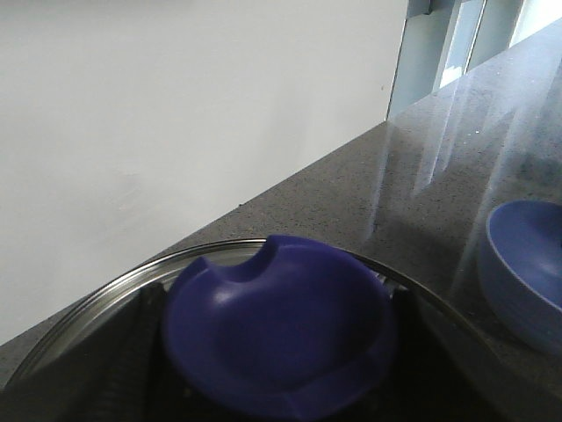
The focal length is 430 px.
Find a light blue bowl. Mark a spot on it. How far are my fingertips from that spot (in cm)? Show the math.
Where the fingertips would meet: pixel (280, 316), depth ≈ 11.6 cm
Light blue bowl: pixel (520, 254), depth ≈ 39.6 cm
Ahead = object depth − fingertip depth = 39.6 − 11.6 = 28.0 cm
Right of the fingertips ≈ 21.7 cm
Down from the fingertips ≈ 2.2 cm
Total distance = √(ahead² + right² + down²) = √(28.0² + 21.7² + 2.2²) = 35.5 cm
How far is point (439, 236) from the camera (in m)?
0.48
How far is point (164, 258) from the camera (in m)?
0.20
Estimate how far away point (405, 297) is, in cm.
11.3
